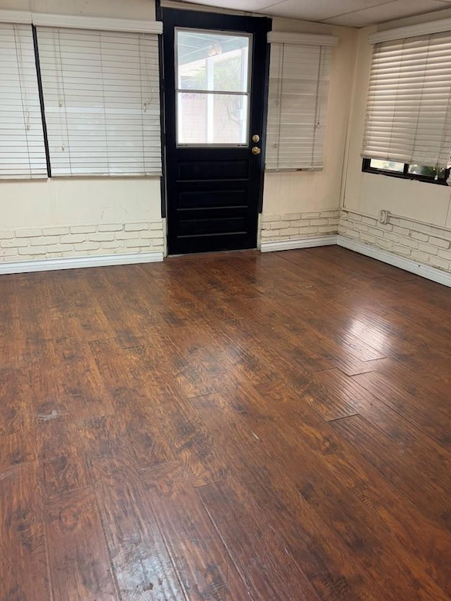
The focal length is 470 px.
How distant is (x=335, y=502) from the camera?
5.84 feet

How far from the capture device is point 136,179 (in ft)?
14.4

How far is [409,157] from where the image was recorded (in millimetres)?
4344

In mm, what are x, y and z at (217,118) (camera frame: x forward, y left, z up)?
(4540, 82, 1754)

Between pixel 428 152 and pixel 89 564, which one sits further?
pixel 428 152

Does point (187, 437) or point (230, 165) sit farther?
point (230, 165)

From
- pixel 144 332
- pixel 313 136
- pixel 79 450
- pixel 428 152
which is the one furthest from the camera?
pixel 313 136

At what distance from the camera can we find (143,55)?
13.4ft

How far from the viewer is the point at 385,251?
483 centimetres

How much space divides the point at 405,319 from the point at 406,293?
1.93 ft

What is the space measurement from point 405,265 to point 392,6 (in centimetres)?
221

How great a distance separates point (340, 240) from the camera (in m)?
5.45

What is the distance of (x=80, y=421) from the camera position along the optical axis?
7.27 ft

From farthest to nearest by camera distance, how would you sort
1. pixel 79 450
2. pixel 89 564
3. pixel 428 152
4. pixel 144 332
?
1. pixel 428 152
2. pixel 144 332
3. pixel 79 450
4. pixel 89 564

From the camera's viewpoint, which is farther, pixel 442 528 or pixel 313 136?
pixel 313 136

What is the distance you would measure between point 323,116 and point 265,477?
409cm

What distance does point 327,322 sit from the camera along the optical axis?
11.1 feet

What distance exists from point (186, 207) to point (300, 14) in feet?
6.60

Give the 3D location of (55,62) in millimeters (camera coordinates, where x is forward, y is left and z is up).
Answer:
(3824, 1377, 1934)

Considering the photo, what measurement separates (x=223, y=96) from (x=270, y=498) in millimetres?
3802

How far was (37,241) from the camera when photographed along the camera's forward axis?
4196mm

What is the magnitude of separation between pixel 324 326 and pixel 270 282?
976mm

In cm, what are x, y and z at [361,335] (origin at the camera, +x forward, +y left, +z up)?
(319, -92, -23)
